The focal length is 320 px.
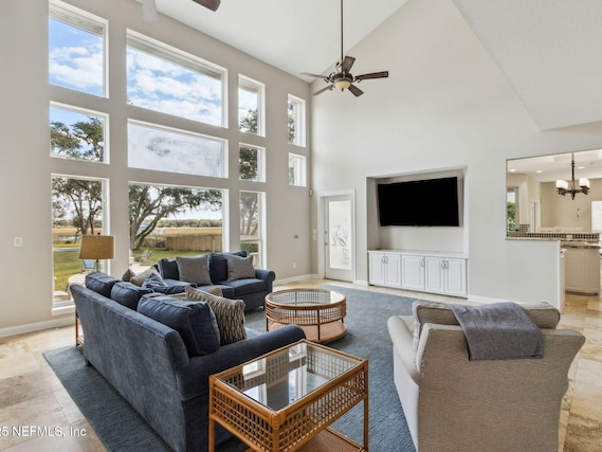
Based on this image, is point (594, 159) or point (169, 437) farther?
point (594, 159)

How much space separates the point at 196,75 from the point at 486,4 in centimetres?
515

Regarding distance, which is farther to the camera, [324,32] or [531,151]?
[324,32]

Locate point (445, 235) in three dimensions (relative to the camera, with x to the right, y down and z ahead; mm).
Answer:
(2831, 186, 6129)

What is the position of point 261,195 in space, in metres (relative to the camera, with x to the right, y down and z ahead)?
(-0.84, -0.66, 6.87)

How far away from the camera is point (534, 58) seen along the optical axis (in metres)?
2.71

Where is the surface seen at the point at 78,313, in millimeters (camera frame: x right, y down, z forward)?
(-2134, 845, 3104)

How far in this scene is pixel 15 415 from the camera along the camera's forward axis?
2320mm

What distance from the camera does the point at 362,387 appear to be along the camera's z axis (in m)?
1.79

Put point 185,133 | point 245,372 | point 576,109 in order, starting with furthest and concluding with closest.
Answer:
point 185,133
point 576,109
point 245,372

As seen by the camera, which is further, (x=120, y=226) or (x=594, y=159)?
(x=594, y=159)

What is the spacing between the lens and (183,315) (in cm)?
185

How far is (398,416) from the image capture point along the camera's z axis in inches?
85.7

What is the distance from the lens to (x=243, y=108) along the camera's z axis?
6.63 m

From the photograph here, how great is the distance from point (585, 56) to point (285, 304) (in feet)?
12.2

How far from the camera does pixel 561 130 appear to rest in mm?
4529

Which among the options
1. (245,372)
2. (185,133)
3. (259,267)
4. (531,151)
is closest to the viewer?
(245,372)

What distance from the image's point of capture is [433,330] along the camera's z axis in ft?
5.07

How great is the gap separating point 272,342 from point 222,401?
1.86ft

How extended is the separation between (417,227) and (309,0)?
15.1 ft

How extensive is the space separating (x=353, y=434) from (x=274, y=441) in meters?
0.91

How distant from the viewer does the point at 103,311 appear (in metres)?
2.45

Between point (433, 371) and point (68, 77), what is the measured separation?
5.59m
